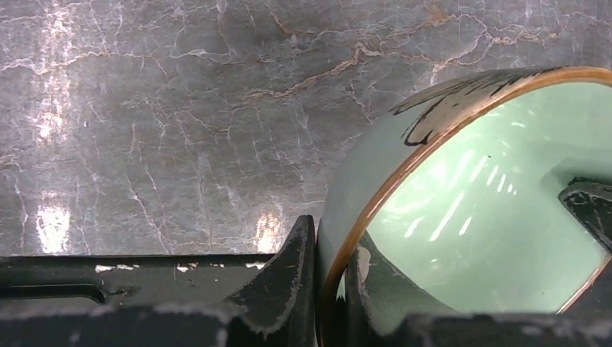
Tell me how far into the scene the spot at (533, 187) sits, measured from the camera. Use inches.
6.1 inches.
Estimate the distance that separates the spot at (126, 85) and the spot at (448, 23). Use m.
0.163 meters.
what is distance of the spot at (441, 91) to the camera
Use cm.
11.3 centimeters.
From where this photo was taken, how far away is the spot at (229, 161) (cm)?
20.8 centimeters.
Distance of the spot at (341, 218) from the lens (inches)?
4.1 inches.
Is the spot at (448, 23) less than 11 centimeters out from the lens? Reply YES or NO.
NO.
